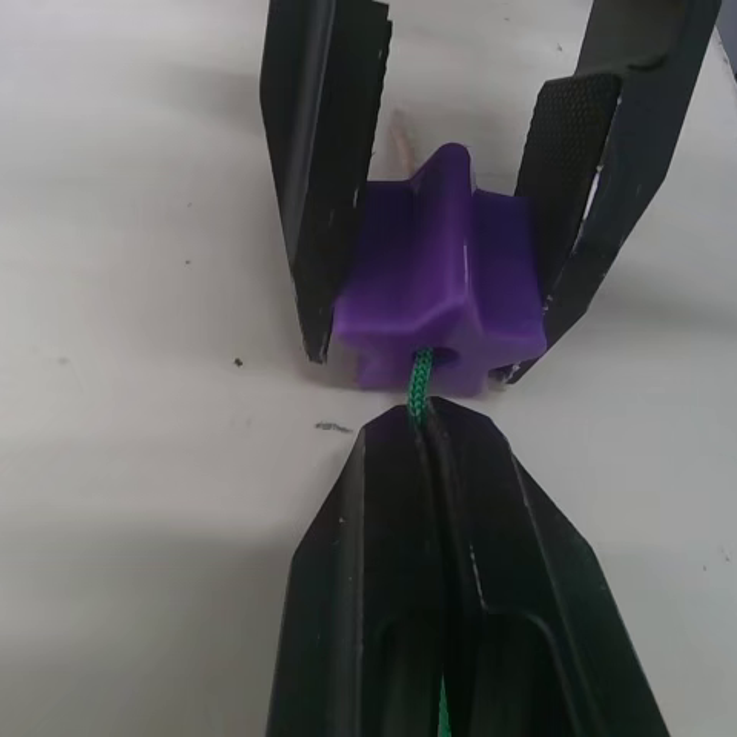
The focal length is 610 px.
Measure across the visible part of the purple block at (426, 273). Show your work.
True size: about 2.9 cm
Endpoints: (346, 284), (531, 260)
Apparent size = sqrt((531 - 346)^2 + (284 - 260)^2) = 187 px
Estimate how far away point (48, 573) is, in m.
0.080
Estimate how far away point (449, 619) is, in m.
0.063
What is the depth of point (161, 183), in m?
0.115
